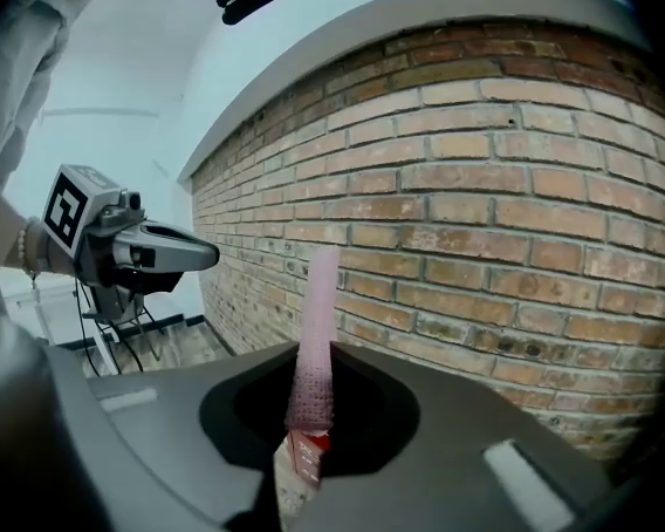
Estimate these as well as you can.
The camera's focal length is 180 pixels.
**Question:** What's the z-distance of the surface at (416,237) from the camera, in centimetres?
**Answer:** 32.8

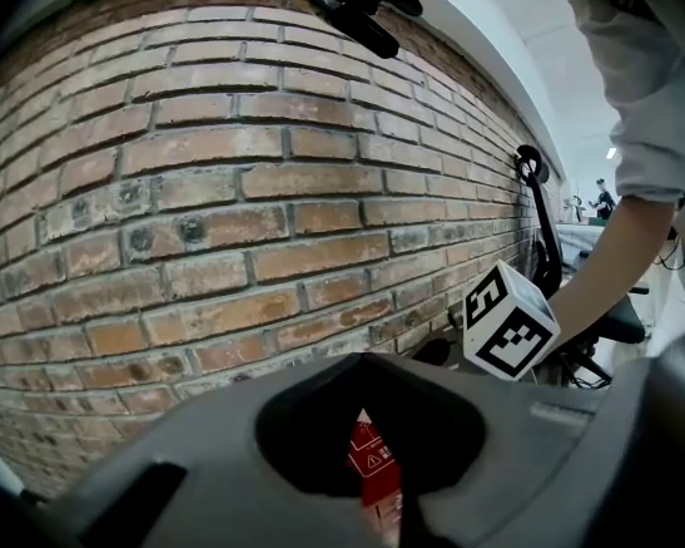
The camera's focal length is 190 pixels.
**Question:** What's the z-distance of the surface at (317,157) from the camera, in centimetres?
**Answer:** 26.0

